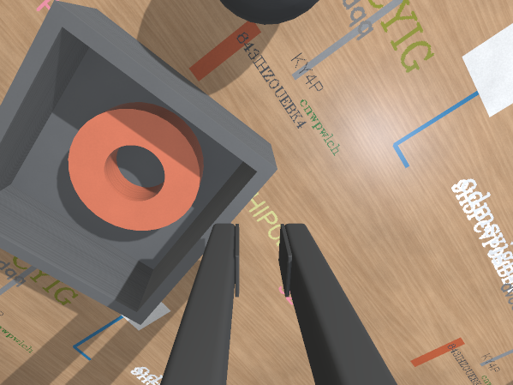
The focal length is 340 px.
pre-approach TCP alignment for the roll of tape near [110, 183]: 79 millimetres to the left, 12 millimetres up
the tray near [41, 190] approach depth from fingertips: 58 millimetres
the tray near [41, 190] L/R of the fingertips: left
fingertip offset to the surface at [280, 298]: 20 millimetres to the right, 85 millimetres down, 59 millimetres forward
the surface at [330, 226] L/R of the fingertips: right
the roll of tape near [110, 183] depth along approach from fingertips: 41 millimetres
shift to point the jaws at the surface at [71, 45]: 84 millimetres to the left, 82 millimetres up
